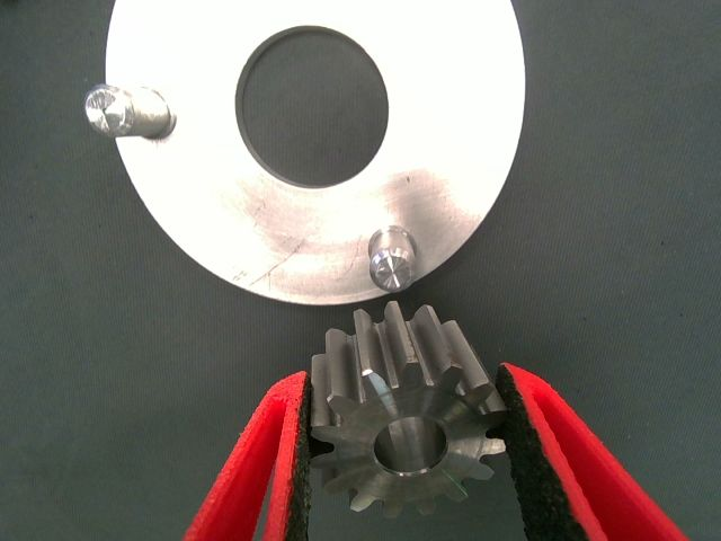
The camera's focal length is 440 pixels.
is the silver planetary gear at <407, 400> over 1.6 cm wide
Yep
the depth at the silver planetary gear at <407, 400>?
8.3 cm
